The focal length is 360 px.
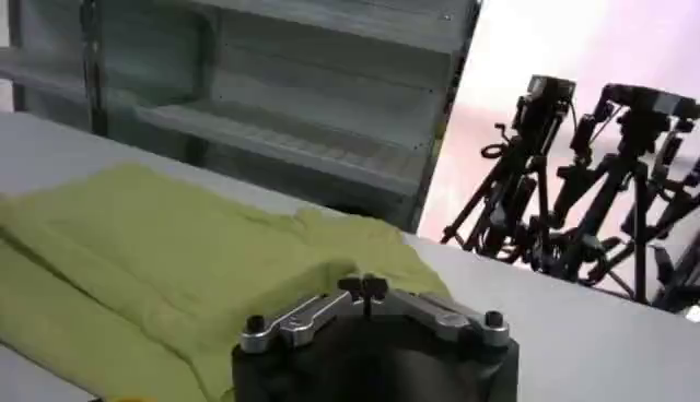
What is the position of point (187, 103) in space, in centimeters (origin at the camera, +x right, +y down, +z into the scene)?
(-59.8, -37.6, 129.3)

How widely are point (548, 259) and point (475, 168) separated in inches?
16.20

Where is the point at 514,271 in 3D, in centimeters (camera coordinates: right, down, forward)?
(21.7, 8.6, 48.9)

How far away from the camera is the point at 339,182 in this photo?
1.354 meters

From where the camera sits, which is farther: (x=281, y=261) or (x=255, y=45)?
(x=255, y=45)

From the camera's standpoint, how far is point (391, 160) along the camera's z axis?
112.9 cm

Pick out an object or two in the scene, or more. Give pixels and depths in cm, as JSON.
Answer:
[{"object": "T-shirt", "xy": [165, 246], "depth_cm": 37.8}]

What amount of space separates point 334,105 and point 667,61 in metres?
1.138

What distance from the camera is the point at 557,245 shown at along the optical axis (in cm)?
104.1

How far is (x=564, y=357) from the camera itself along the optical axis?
13.57 inches

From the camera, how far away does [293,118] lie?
136.8 cm

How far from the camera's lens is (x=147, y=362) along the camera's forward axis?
0.246 meters

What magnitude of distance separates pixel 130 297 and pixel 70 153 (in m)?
0.387

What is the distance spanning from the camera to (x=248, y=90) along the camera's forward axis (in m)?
1.379

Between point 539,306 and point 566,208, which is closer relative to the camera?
point 539,306

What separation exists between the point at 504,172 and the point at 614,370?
0.744 metres

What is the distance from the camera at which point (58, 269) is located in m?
0.313

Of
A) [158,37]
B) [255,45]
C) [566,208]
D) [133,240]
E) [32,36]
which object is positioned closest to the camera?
[133,240]
